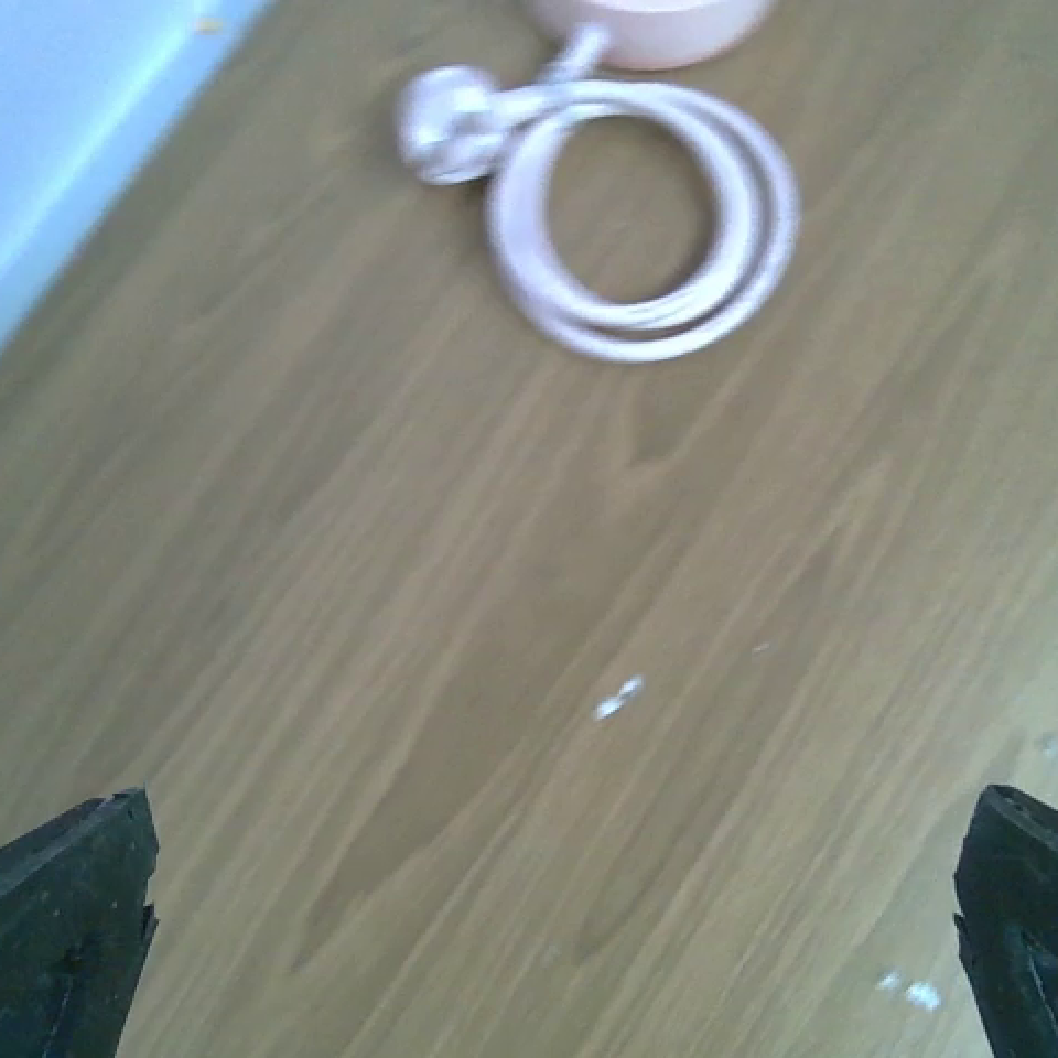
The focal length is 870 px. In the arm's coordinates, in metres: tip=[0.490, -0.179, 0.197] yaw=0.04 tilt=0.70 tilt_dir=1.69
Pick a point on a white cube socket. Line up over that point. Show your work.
White cube socket: pixel (660, 34)
Spot straight below the gripper: (591, 790)
Error right in the picture ≈ 0.033 m
Error up in the picture ≈ 0.264 m
Picture right, in the arm's axes = (cos(yaw), sin(yaw)) = (cos(0.04), sin(0.04)) = (0.999, 0.040)
Picture up, in the arm's axes = (-sin(yaw), cos(yaw)) = (-0.040, 0.999)
Move = error right × picture right + error up × picture up = 0.033 × (0.999, 0.040) + 0.264 × (-0.040, 0.999) = (0.022, 0.265) m
Goal = tip + move = (0.490, -0.179) + (0.022, 0.265) = (0.512, 0.086) m
Length of the move = √(0.022² + 0.265²) = 0.266 m
Already lined up (within 0.02 m)? 0.266 ≥ 0.02, so no
